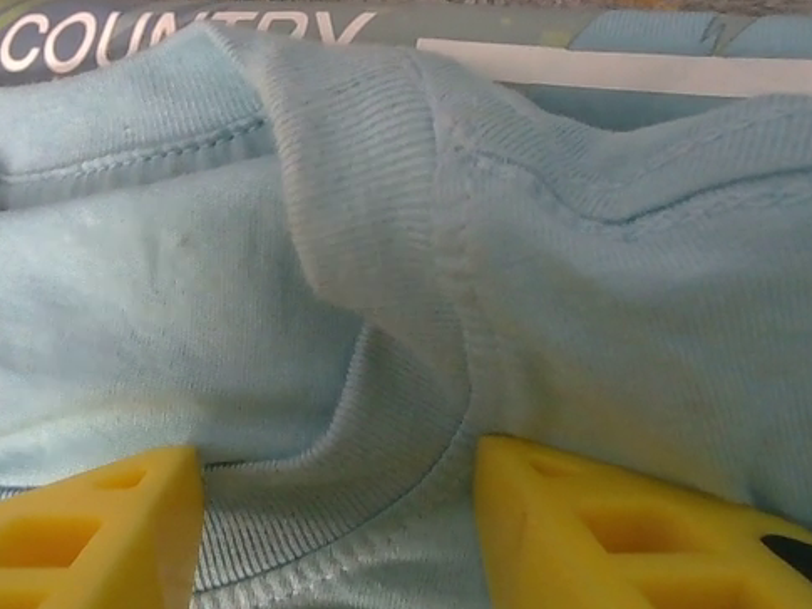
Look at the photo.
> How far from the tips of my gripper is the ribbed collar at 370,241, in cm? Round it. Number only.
4
